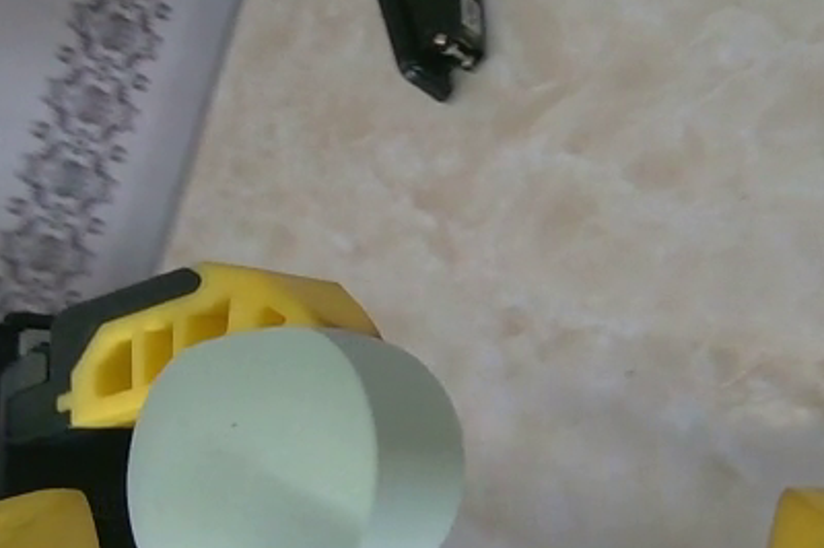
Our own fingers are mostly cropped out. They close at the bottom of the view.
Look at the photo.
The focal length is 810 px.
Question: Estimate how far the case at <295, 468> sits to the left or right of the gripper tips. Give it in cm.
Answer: left 1.9 cm

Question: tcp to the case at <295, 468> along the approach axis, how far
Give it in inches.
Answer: 0.7 in

